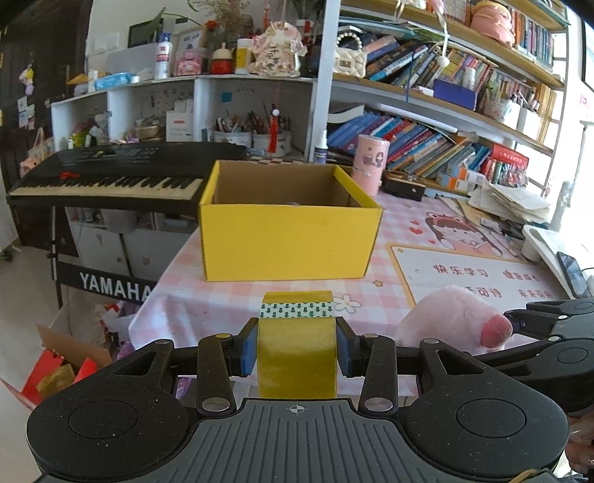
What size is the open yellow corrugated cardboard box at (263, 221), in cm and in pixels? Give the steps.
Real span: about 23.8 cm
Edge pixels: (199, 221), (380, 221)
Span in the image = 380 - 199 = 181 px
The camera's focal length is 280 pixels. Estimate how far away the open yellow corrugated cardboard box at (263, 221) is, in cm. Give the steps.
Distance from the camera = focal length * real span / span in the image = 280 * 23.8 / 181 = 36.8 cm
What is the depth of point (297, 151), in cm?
102.4
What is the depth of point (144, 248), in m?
1.096
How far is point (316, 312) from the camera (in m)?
0.137
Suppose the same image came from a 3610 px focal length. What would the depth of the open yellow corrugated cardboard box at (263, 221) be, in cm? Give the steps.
Distance from the camera = focal length * real span / span in the image = 3610 * 23.8 / 181 = 474.7 cm
